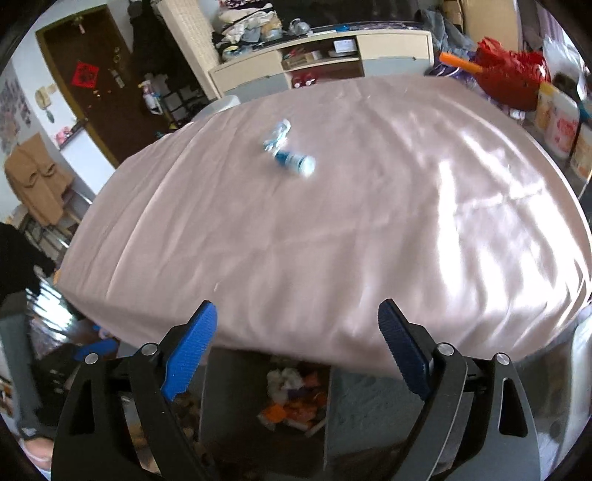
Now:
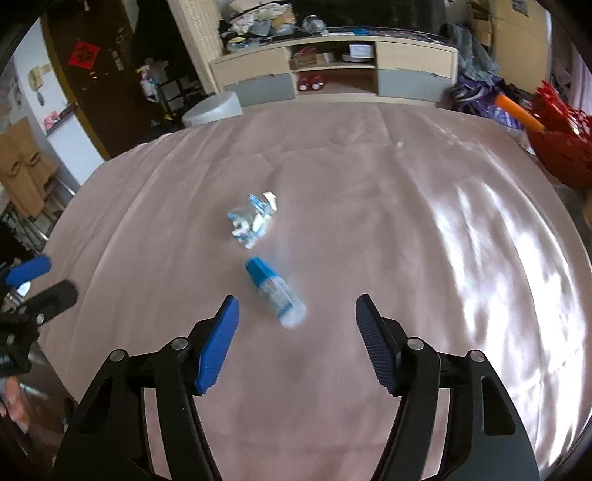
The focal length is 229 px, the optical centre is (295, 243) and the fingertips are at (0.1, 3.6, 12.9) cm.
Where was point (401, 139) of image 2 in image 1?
[370, 93]
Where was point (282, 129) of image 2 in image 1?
[285, 103]
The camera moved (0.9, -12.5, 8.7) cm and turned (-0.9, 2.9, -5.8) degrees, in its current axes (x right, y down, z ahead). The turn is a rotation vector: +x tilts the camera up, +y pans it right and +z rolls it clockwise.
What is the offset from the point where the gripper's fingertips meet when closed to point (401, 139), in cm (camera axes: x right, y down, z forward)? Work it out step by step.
In image 1: (370, 93)
Lens distortion: too large to triangulate
Depth by eye ≈ 24.4 cm
Right of the camera ≈ 13.3 cm
Down from the camera ≈ -13.1 cm
Offset = (right, down, depth) − fingertips = (13.3, -13.1, 24.4) − (0.1, 3.6, 12.9) = (13.2, -16.7, 11.5) cm
Between the fingers? no
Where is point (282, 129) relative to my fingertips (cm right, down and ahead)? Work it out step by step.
In image 1: (285, 103)
Lens distortion: too large to triangulate
Depth by eye ≈ 30.5 cm
Right of the camera ≈ -2.0 cm
Down from the camera ≈ -16.7 cm
Offset = (right, down, depth) − fingertips = (-2.0, -16.7, 30.5) − (0.1, 3.6, 12.9) = (-2.1, -20.3, 17.6) cm
Between the fingers? no
